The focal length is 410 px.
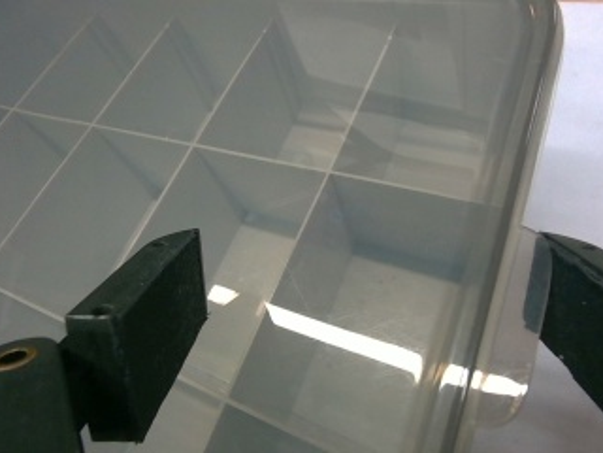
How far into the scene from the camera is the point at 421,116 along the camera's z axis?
198mm

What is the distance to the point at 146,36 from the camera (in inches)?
9.52

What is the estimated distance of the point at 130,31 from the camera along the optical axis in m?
0.244

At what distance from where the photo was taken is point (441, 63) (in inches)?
6.64

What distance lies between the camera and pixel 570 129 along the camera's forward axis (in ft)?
0.604

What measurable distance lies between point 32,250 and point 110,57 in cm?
13.2

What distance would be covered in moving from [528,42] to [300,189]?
0.093 meters

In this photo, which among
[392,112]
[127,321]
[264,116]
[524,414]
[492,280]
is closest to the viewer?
[127,321]

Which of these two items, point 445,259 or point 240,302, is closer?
point 445,259

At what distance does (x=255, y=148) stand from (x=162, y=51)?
7.7 centimetres

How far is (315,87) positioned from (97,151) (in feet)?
0.368

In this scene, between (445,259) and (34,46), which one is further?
(34,46)

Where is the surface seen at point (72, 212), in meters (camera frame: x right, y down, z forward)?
(-0.106, -0.007, 0.197)

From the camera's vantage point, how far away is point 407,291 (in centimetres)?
16.7

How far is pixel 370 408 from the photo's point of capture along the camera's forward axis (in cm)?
15.1

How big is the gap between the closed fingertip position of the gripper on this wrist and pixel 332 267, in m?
0.052

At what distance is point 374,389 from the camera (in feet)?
0.506

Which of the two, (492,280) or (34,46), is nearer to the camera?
(492,280)

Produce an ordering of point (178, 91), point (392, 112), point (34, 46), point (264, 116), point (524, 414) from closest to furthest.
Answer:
point (524, 414), point (392, 112), point (264, 116), point (178, 91), point (34, 46)

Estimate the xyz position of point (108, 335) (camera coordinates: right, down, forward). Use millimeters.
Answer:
(-29, 16, 64)

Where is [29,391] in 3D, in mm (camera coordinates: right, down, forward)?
(-35, 21, 55)

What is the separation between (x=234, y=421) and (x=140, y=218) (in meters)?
0.149

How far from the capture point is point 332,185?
0.146 m

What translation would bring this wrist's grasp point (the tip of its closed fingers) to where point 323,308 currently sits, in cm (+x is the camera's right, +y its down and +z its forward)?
(-0.7, 2.6, 5.3)

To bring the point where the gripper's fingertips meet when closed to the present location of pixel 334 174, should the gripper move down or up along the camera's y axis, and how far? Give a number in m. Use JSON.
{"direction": "up", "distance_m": 0.025}

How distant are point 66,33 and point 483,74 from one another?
0.835ft

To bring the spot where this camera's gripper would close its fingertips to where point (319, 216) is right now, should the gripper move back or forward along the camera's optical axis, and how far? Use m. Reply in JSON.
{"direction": "forward", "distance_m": 0.032}
